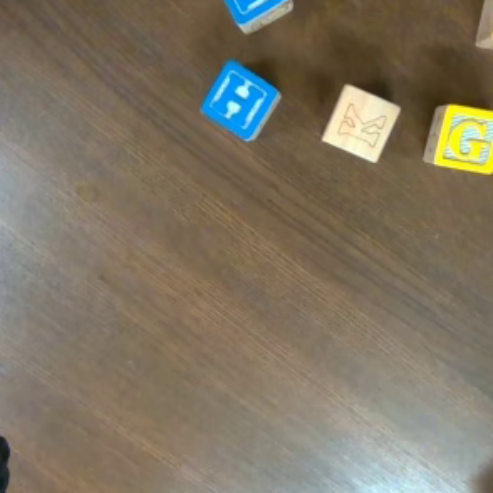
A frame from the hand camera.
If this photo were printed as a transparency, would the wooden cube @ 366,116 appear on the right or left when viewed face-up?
Right.
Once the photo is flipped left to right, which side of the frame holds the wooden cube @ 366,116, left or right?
Left.
